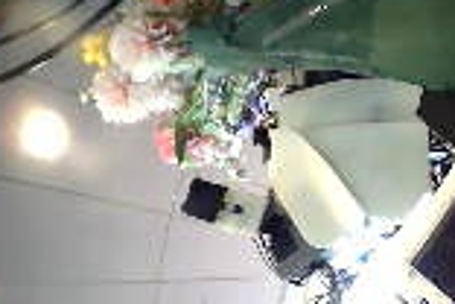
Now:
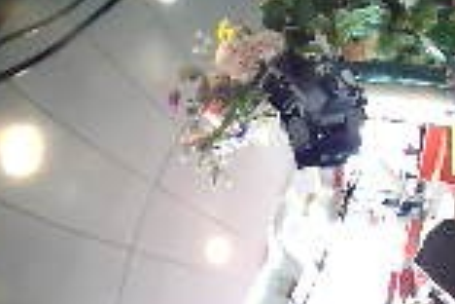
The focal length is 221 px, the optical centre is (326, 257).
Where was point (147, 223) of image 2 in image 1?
[184, 186]
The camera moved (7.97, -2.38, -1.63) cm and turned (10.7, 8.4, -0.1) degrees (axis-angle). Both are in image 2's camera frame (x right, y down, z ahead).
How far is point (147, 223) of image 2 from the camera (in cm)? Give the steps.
In image 1: (184, 186)
Lens distortion: too large to triangulate
Depth ~ 163.5 cm
